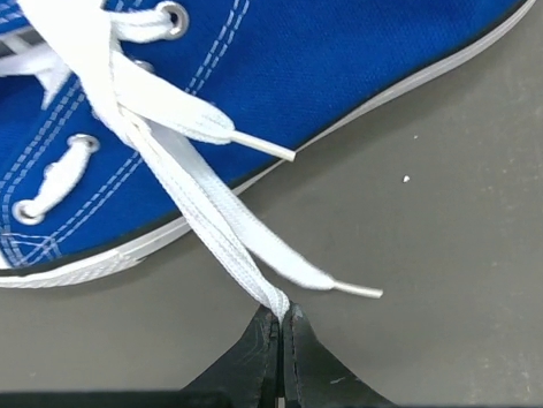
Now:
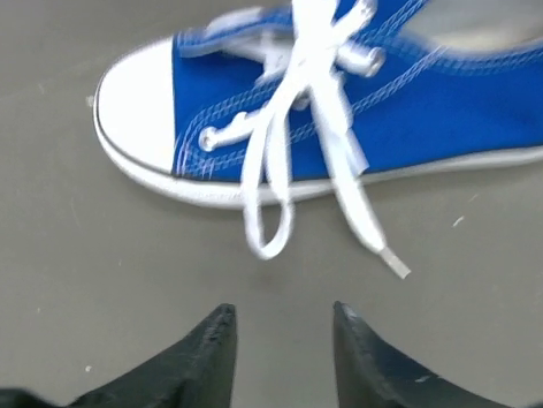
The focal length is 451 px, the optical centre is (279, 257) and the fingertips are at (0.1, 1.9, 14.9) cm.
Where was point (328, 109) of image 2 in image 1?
[154, 109]
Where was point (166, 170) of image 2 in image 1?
[2, 269]
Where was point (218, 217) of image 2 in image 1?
[114, 282]
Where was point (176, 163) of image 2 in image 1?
[9, 259]
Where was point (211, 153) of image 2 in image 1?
[42, 228]
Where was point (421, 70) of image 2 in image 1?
out of view
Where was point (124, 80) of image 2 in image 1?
out of view
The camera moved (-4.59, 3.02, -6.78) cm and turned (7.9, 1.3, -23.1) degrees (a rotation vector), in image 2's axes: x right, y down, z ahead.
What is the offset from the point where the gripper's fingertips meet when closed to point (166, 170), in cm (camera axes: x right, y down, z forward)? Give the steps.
In image 1: (2, 269)
Lens distortion: small
Corrected for the turn = (2, 269) rotated by (-7.9, -1.3, 23.1) degrees = (-6, 217)
Parallax in x = -6 - 166 = -172 px
Pixels from centre = -6 - 279 = -285 px
Depth = (focal length · move right - pixels from centre · move ahead) / parallax = (451 · (-4.59) - (-285) · (-6.78)) / (-172) = (-2070.09 - 1932.3) / (-172) = -4002.39 / (-172) = 23.3 cm
Right of the camera = (x - centre x) · depth / focal length = (166 - 279) · 23.3 / 451 = -5.8 cm
Down from the camera = (y - centre y) · depth / focal length = (170 - 257) · 23.3 / 451 = -4.5 cm
Offset = (right, down, depth) - fingertips = (-5.8, -4.5, 23.3) - (0.1, 1.9, 14.9) = (-5.9, -6.4, 8.4) cm
Between the fingers? no
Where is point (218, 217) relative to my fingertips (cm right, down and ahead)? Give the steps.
In image 1: (114, 282)
Lens distortion: small
Corrected for the turn = (114, 282) rotated by (-7.9, -1.3, 23.1) degrees = (92, 274)
Parallax in x = 92 - 218 = -126 px
Pixels from centre = 92 - 279 = -187 px
Depth = (focal length · move right - pixels from centre · move ahead) / parallax = (451 · (-4.59) - (-187) · (-6.78)) / (-126) = (-2070.09 - 1267.86) / (-126) = -3337.95 / (-126) = 26.5 cm
Right of the camera = (x - centre x) · depth / focal length = (218 - 279) · 26.5 / 451 = -3.6 cm
Down from the camera = (y - centre y) · depth / focal length = (217 - 257) · 26.5 / 451 = -2.4 cm
Offset = (right, down, depth) - fingertips = (-3.6, -2.4, 26.5) - (0.1, 1.9, 14.9) = (-3.7, -4.3, 11.6) cm
Between the fingers? no
